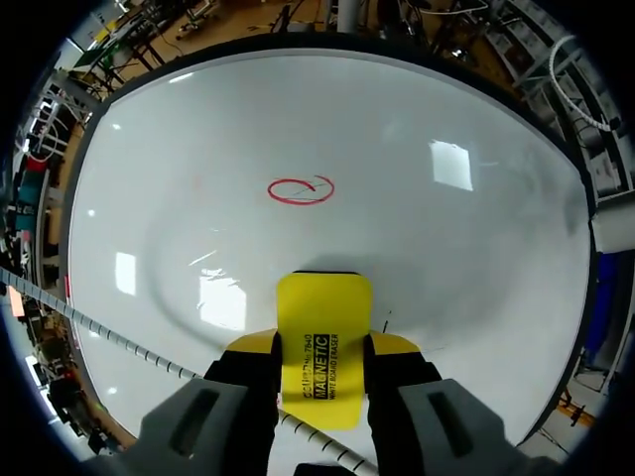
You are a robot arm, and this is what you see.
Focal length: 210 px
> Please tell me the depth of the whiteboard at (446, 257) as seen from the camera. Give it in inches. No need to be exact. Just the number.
5
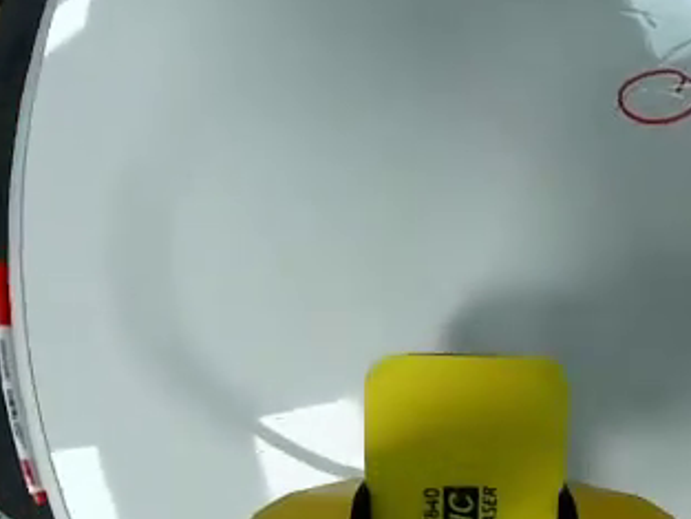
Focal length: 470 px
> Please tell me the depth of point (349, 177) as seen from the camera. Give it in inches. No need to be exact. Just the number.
7
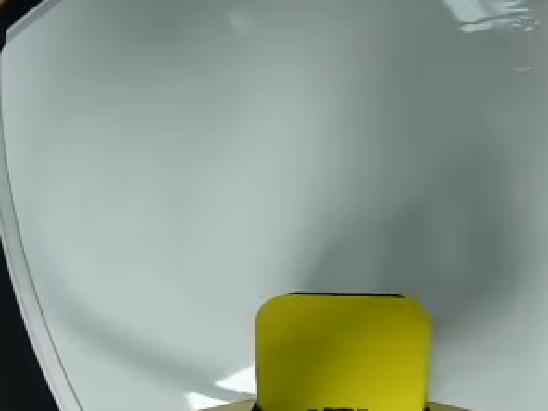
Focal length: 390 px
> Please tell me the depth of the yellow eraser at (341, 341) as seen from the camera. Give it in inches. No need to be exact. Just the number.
4
